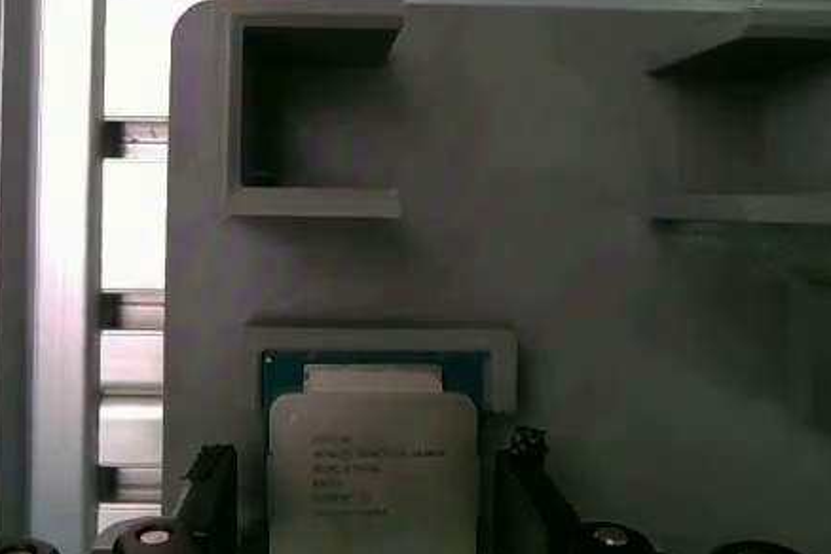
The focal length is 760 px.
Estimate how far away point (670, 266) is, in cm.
17.0
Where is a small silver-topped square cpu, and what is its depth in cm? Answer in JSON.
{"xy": [374, 446], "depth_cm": 15.2}
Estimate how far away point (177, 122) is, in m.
0.17
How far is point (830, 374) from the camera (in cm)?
15.9
